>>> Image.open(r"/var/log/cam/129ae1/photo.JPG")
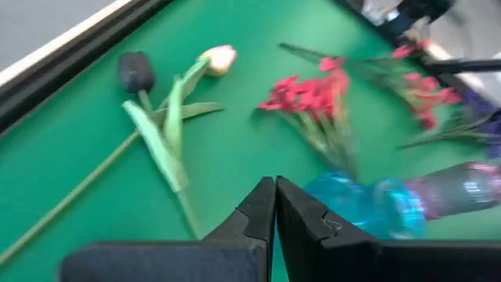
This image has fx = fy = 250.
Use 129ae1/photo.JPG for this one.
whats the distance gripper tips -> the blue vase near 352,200 10.7 centimeters.
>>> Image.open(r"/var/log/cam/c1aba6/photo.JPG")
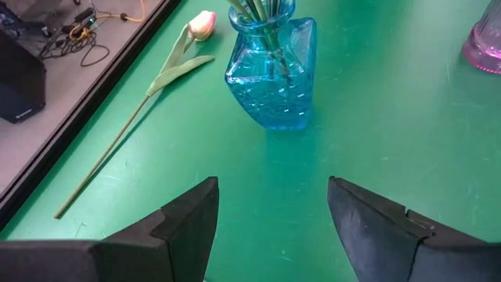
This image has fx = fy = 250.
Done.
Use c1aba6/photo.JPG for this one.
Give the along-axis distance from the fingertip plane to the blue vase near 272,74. 9.7 centimeters.
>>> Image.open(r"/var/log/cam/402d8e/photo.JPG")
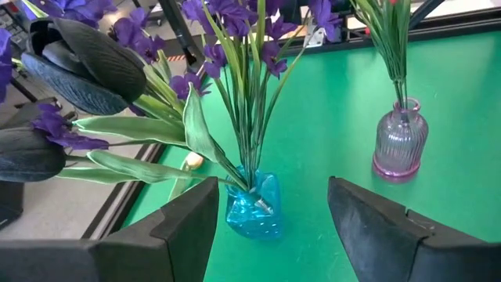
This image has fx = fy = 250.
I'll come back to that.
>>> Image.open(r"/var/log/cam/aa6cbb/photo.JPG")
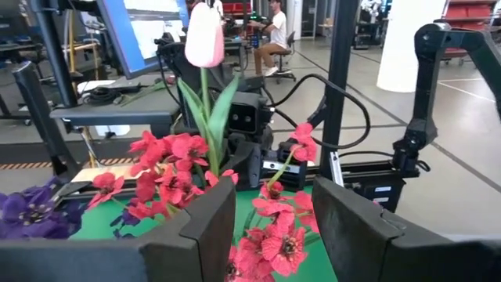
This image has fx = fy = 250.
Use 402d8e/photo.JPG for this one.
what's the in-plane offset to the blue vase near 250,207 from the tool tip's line 1.3 centimeters to the left / 12.1 centimeters down.
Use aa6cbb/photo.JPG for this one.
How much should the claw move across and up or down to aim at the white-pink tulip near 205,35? 4.4 centimeters to the left / 6.6 centimeters up.
